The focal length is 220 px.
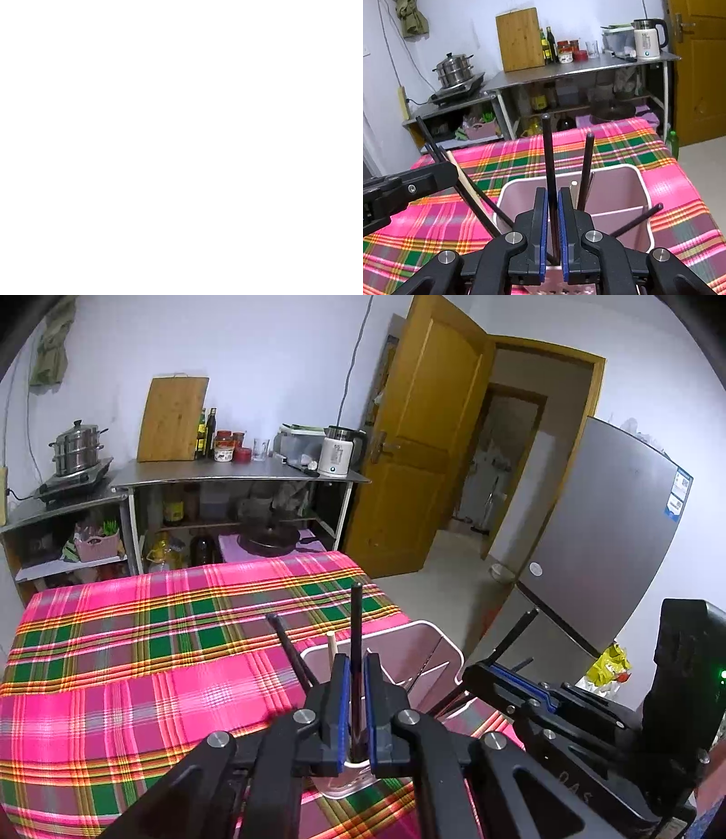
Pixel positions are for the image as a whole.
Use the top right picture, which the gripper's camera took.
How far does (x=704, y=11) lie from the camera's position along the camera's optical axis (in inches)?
35.21

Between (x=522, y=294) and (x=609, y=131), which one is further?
(x=609, y=131)

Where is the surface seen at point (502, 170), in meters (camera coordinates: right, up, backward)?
(-0.100, -0.055, -0.512)

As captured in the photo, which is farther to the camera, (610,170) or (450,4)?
(450,4)

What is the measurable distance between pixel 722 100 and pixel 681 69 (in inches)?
20.09

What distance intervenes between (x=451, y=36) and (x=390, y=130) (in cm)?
85.0

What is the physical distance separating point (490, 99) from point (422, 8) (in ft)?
3.559

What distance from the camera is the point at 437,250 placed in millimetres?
335

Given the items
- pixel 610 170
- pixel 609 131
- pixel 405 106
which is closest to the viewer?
pixel 610 170

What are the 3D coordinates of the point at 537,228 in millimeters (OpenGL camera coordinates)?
(-3, -34, -86)

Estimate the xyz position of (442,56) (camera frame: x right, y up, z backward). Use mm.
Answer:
(-838, 727, -1515)

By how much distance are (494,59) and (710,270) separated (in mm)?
1691

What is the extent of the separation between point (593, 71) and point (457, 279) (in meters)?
1.173

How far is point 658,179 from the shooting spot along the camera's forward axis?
35.9 cm

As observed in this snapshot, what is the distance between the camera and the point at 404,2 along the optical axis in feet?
3.626

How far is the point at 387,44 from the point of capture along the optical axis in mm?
1097

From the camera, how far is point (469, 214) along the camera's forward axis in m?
0.403

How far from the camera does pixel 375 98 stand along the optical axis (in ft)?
3.380

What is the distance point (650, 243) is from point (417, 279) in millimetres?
180

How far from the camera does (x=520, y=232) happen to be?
0.266 ft

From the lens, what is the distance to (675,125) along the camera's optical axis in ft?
4.392

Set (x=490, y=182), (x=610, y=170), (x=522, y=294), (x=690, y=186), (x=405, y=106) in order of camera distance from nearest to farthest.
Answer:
1. (x=610, y=170)
2. (x=522, y=294)
3. (x=690, y=186)
4. (x=490, y=182)
5. (x=405, y=106)

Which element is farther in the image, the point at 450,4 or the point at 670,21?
the point at 450,4
